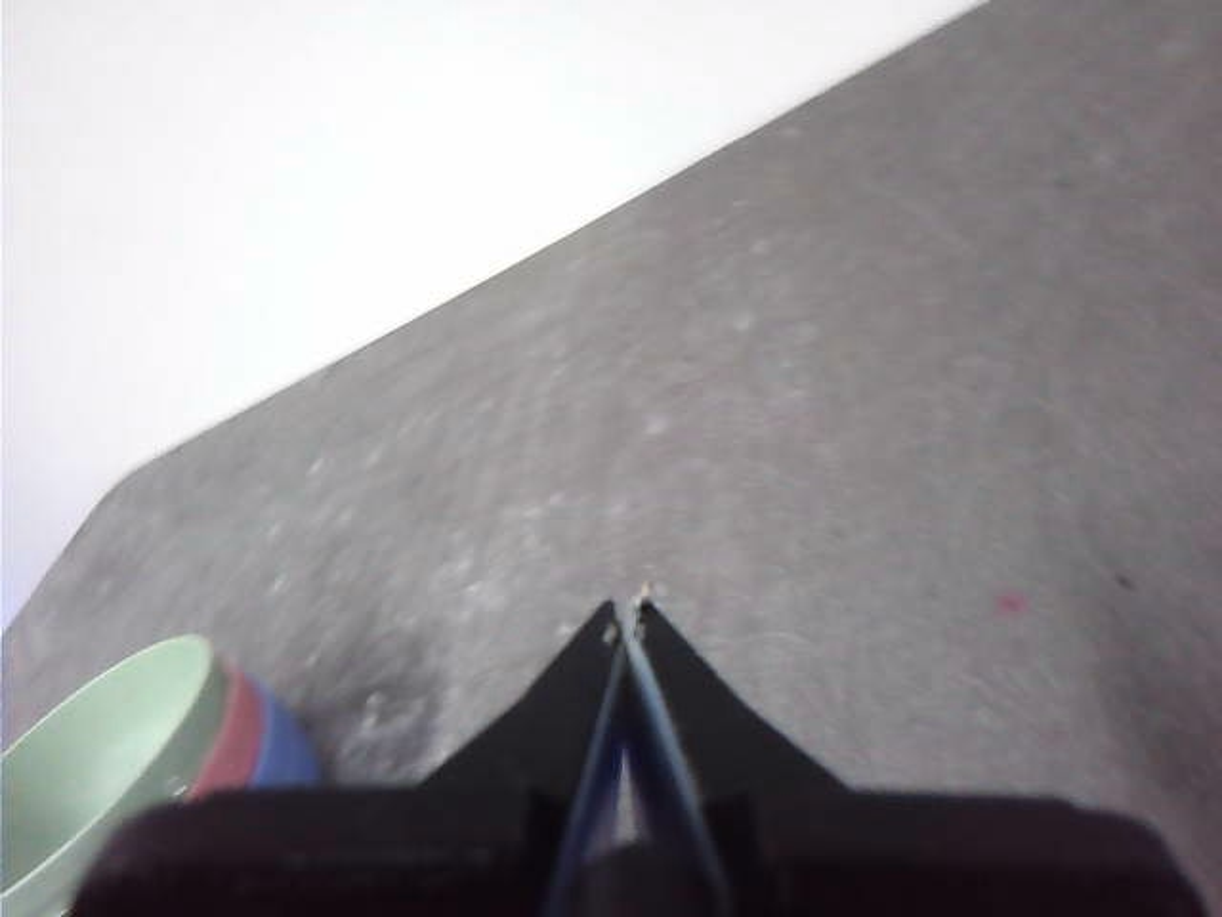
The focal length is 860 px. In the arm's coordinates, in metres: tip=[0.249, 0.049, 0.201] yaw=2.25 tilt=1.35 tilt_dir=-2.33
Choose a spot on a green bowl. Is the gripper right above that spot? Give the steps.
Green bowl: pixel (121, 749)
Spot straight below the gripper: below the picture
Gap right in the picture ≈ -0.367 m
Gap up in the picture ≈ 0.179 m
Picture right, in the arm's axes = (cos(yaw), sin(yaw)) = (cos(2.25), sin(2.25)) = (-0.628, 0.778)
Picture up, in the arm's axes = (-sin(yaw), cos(yaw)) = (-0.778, -0.628)
Move = gap right × picture right + gap up × picture up = -0.367 × (-0.628, 0.778) + 0.179 × (-0.778, -0.628) = (0.091, -0.398) m
New position = tip + move = (0.249, 0.049) + (0.091, -0.398) = (0.340, -0.349) m
Distance to move = √(0.091² + (-0.398)²) = 0.408 m
Lined up (within 0.02 m)? 0.408 ≥ 0.02, so no
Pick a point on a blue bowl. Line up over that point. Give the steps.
Blue bowl: pixel (287, 763)
Spot straight below the gripper: below the picture
Gap right in the picture ≈ -0.251 m
Gap up in the picture ≈ 0.142 m
Picture right, in the arm's axes = (cos(yaw), sin(yaw)) = (cos(2.25), sin(2.25)) = (-0.628, 0.778)
Picture up, in the arm's axes = (-sin(yaw), cos(yaw)) = (-0.778, -0.628)
Move = gap right × picture right + gap up × picture up = -0.251 × (-0.628, 0.778) + 0.142 × (-0.778, -0.628) = (0.047, -0.284) m
New position = tip + move = (0.249, 0.049) + (0.047, -0.284) = (0.296, -0.235) m
Distance to move = √(0.047² + (-0.284)²) = 0.288 m
Lined up to begin with (within 0.02 m)? 0.288 ≥ 0.02, so no
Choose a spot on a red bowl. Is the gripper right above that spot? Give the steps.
Red bowl: pixel (231, 759)
Spot straight below the gripper: below the picture
Gap right in the picture ≈ -0.247 m
Gap up in the picture ≈ 0.124 m
Picture right, in the arm's axes = (cos(yaw), sin(yaw)) = (cos(2.25), sin(2.25)) = (-0.628, 0.778)
Picture up, in the arm's axes = (-sin(yaw), cos(yaw)) = (-0.778, -0.628)
Move = gap right × picture right + gap up × picture up = -0.247 × (-0.628, 0.778) + 0.124 × (-0.778, -0.628) = (0.059, -0.270) m
New position = tip + move = (0.249, 0.049) + (0.059, -0.270) = (0.308, -0.221) m
Distance to move = √(0.059² + (-0.270)²) = 0.276 m
Lined up (within 0.02 m)? 0.276 ≥ 0.02, so no
